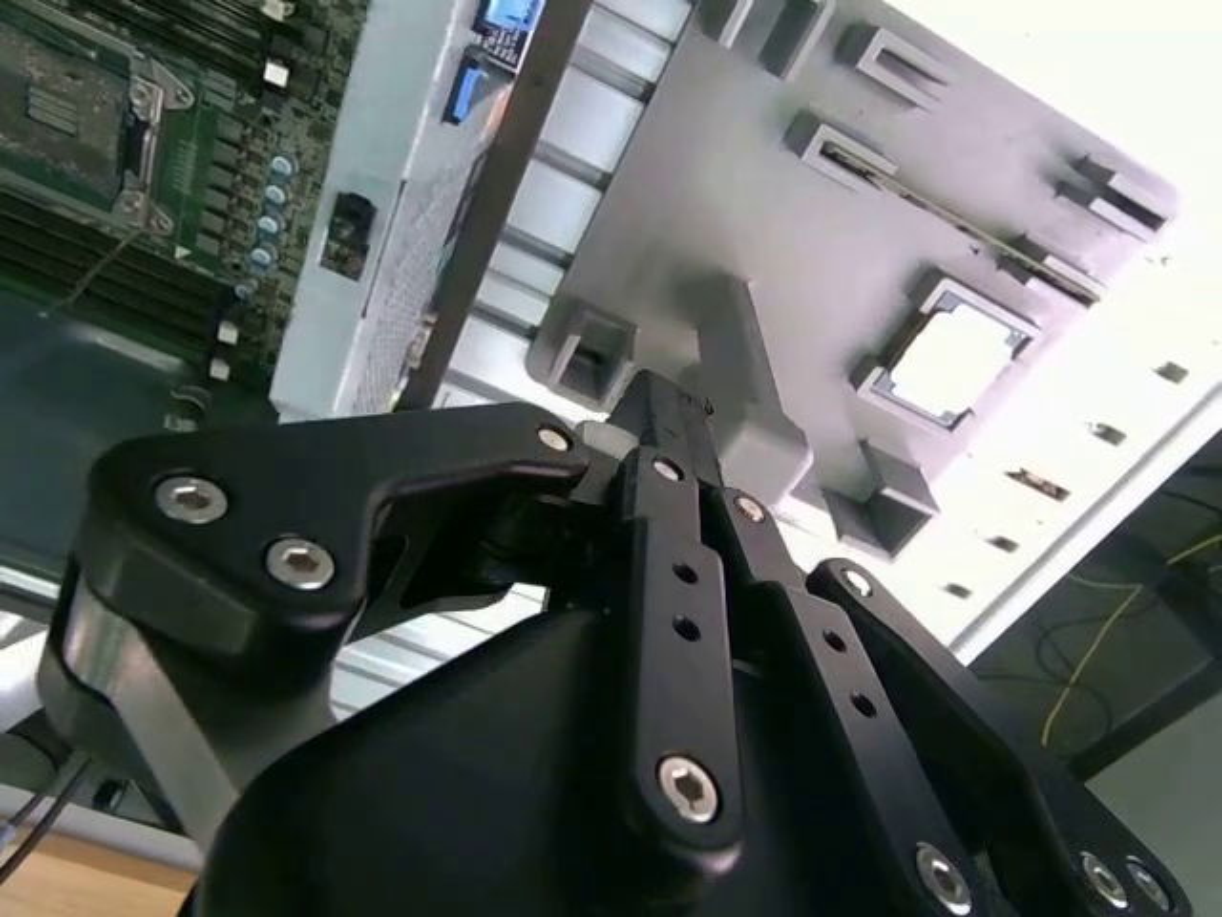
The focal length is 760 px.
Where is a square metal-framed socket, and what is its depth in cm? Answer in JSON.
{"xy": [936, 371], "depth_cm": 34.5}
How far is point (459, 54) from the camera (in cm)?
16.1
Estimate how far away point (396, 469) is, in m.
0.092
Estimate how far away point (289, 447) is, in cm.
8.6
